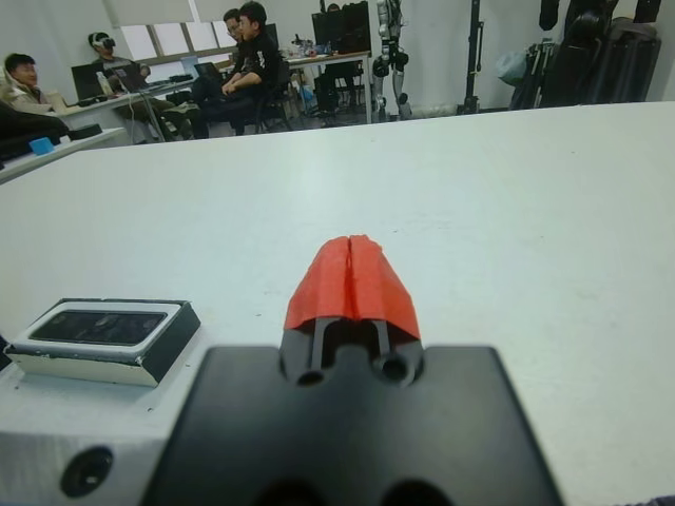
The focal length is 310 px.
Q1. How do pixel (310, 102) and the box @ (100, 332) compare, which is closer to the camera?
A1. the box @ (100, 332)

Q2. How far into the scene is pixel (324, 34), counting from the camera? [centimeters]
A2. around 268.0 cm

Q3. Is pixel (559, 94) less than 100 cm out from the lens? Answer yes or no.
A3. no

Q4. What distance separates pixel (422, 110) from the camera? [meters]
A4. around 2.837 m

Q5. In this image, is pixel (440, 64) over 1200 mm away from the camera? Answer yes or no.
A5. yes

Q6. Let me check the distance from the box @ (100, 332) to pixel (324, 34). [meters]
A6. around 3.251 m

